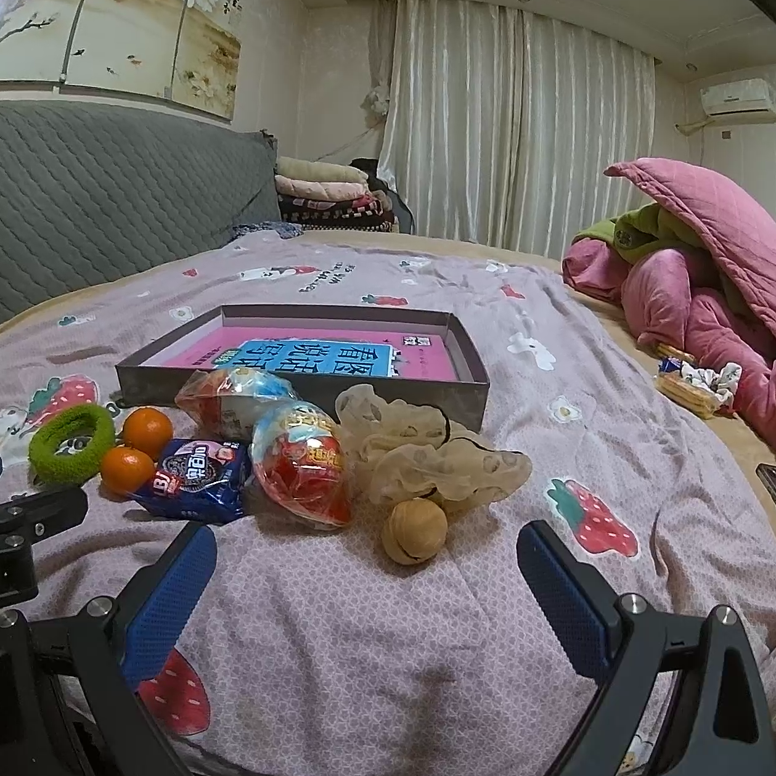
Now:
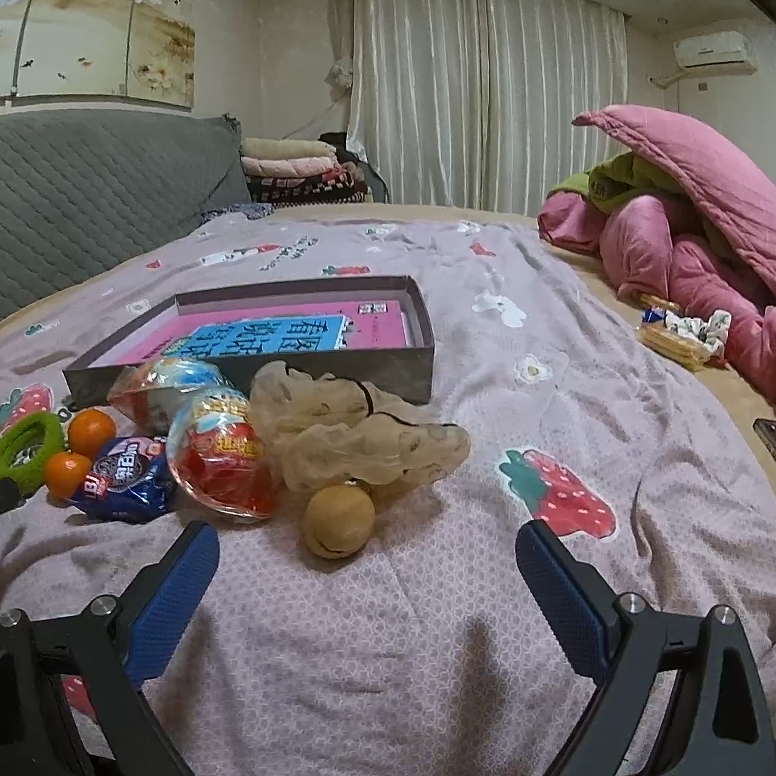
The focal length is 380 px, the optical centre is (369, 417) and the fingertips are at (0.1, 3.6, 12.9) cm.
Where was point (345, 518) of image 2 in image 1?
[426, 528]
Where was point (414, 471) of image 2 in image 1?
[481, 492]
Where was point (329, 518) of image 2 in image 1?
[412, 528]
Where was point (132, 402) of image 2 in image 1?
[201, 406]
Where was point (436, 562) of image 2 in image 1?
[498, 570]
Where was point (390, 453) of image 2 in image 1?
[463, 474]
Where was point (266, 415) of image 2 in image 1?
[356, 431]
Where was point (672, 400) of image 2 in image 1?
[686, 444]
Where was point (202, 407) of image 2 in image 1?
[292, 418]
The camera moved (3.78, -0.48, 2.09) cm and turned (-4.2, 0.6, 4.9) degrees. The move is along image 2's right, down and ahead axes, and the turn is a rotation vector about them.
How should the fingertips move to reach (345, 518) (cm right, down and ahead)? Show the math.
In image 1: (426, 528)
Lens distortion: small
Corrected for the turn = (426, 528) rotated by (4.2, -0.6, -4.9) degrees = (429, 493)
Parallax in x = 429 - 345 = 84 px
Pixels from centre = 429 - 369 = 60 px
Depth = (focal length * move right - pixels from centre * move ahead) / parallax = (380 * 3.78 - 60 * 2.09) / 84 = (1436.4 - 125.4) / 84 = 1311 / 84 = 15.6 cm
Right of the camera = (x - centre x) * depth / focal length = (345 - 369) * 15.6 / 380 = -1.0 cm
Down from the camera = (y - centre y) * depth / focal length = (518 - 417) * 15.6 / 380 = 4.1 cm
Offset = (right, down, depth) - fingertips = (-1.0, 4.1, 15.6) - (0.1, 3.6, 12.9) = (-1.1, 0.5, 2.7) cm
Between the fingers? no
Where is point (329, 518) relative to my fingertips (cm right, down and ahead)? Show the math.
In image 1: (412, 528)
Lens distortion: small
Corrected for the turn = (412, 528) rotated by (4.2, -0.6, -4.9) degrees = (415, 494)
Parallax in x = 415 - 329 = 86 px
Pixels from centre = 415 - 369 = 46 px
Depth = (focal length * move right - pixels from centre * move ahead) / parallax = (380 * 3.78 - 46 * 2.09) / 86 = (1436.4 - 96.14) / 86 = 1340.26 / 86 = 15.6 cm
Right of the camera ~ -1.7 cm
Down from the camera ~ 4.3 cm
Offset = (right, down, depth) - fingertips = (-1.7, 4.3, 15.6) - (0.1, 3.6, 12.9) = (-1.8, 0.7, 2.7) cm
Between the fingers? no
